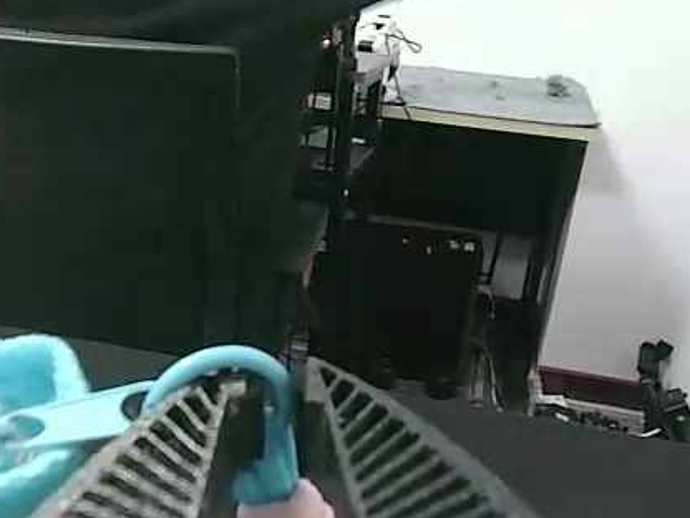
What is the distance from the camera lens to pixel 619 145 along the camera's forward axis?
4.931ft

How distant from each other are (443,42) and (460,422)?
1261 mm

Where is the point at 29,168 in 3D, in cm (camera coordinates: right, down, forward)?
(-28.1, -8.1, 66.8)

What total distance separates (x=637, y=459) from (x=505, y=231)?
1.194 meters

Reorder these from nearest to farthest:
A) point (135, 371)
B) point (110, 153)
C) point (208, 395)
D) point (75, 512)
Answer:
point (75, 512) < point (208, 395) < point (135, 371) < point (110, 153)

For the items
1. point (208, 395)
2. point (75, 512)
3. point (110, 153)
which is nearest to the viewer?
point (75, 512)

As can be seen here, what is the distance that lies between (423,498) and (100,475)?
42 mm

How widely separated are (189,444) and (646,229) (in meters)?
1.577

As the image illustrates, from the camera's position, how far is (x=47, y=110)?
634 mm

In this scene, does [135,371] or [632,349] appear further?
[632,349]

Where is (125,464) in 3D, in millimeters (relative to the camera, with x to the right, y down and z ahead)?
(-29, 27, 100)

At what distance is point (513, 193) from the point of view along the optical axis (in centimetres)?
151.7

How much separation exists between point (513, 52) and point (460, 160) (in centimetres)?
24.2

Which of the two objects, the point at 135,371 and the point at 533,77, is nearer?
the point at 135,371

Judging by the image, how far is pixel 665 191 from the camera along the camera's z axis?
59.21 inches

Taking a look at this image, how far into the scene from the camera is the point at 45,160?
2.170 ft

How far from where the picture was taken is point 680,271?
155.2 cm

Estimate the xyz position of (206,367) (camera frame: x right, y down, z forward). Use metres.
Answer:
(-0.024, 0.019, 0.129)

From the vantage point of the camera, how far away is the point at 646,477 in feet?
1.234

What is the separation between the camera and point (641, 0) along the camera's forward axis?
4.626 ft

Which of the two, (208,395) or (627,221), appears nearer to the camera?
(208,395)

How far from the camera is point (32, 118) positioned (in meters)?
0.641

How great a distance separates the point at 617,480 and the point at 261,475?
293 mm
